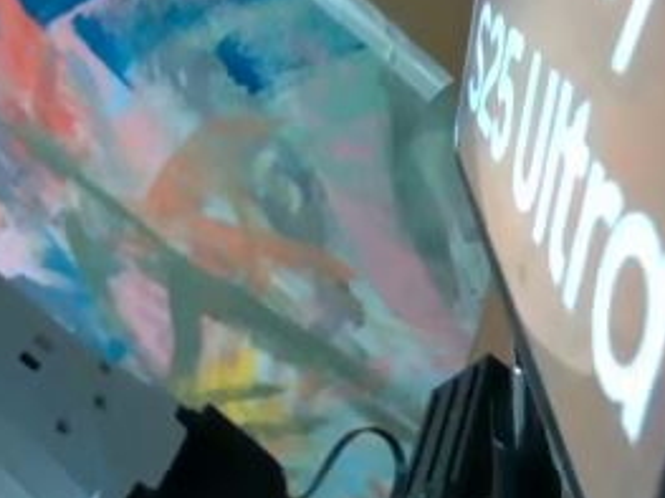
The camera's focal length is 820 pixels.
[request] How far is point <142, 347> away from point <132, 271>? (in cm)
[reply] About 14.9 cm apart.
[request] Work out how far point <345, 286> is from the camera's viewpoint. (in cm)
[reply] The depth is 106.6 cm.
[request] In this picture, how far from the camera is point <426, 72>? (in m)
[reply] That's 0.836 m.
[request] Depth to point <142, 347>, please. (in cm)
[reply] It's 128.1 cm away.
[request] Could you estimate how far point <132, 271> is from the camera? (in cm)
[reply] Roughly 118.5 cm.
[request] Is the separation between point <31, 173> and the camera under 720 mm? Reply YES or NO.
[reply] NO.
